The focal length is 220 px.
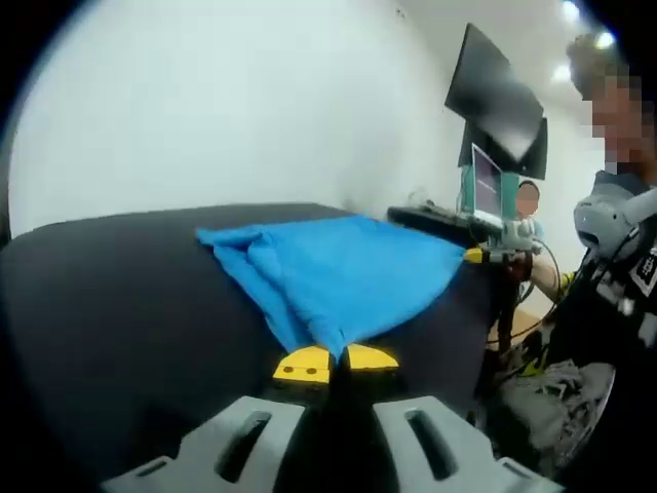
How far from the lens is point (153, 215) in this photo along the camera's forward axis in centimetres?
38.1

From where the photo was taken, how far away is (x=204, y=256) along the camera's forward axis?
250mm

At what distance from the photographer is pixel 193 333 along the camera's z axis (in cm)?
12.7

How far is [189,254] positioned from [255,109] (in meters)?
0.548

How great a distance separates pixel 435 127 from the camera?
1.538 meters

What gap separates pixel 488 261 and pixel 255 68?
0.850 meters

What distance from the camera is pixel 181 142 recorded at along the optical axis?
42.8 centimetres

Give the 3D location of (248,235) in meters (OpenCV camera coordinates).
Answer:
(-0.121, -0.016, 0.295)

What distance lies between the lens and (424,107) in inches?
51.97

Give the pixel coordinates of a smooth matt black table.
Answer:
(113, 308)

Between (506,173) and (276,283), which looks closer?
(276,283)

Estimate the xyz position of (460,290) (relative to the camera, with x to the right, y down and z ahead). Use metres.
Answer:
(0.190, 0.064, 0.280)

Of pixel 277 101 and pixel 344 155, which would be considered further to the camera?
pixel 344 155

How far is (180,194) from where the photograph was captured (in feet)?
1.591

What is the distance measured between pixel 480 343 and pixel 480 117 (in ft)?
2.269

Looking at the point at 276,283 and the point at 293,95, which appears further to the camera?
the point at 293,95

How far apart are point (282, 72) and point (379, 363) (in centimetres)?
83.2

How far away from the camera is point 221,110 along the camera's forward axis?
476 mm
